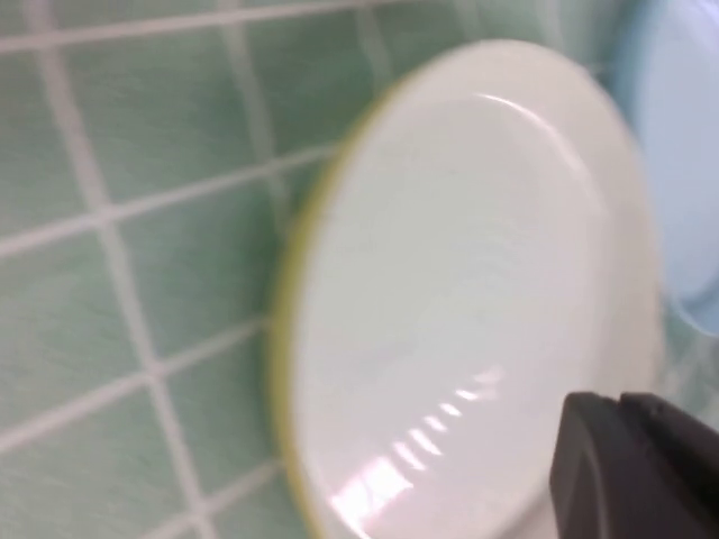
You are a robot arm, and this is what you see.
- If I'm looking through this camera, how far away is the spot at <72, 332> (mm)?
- 168 mm
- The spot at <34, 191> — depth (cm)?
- 16.0 cm
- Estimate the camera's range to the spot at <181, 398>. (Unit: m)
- 0.187 m
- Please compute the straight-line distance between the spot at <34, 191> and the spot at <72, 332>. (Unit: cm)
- 3.5 cm
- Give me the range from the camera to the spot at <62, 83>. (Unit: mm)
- 164 mm
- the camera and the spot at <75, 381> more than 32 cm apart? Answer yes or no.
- no
